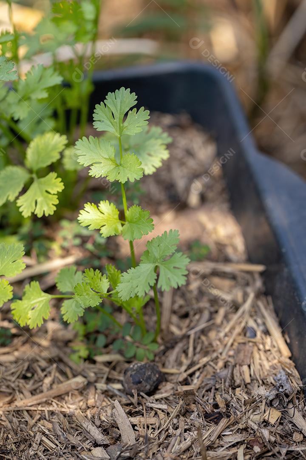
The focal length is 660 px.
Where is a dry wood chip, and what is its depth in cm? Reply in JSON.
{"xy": [53, 392], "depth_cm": 30.5}
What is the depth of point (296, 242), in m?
0.32
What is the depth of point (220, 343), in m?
0.32
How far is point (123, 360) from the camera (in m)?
0.32
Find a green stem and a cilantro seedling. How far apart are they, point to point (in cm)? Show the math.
Green stem: pixel (89, 78), depth ≈ 34.4 cm
Cilantro seedling: pixel (112, 224), depth ≈ 28.0 cm
Difference across the image ≈ 7.8 cm
Depth difference = 34.4 − 28.0 = 6.4 cm
Total distance = √(difference across the image² + depth difference²) = √(7.8² + 6.4²) = 10.1 cm
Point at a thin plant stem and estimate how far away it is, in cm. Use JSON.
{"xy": [126, 208], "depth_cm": 28.2}
